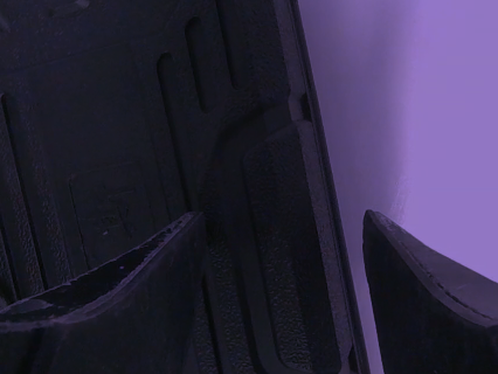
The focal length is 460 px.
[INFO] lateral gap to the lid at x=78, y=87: Left by 7.0 centimetres.
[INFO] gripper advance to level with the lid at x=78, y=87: 4.1 centimetres.
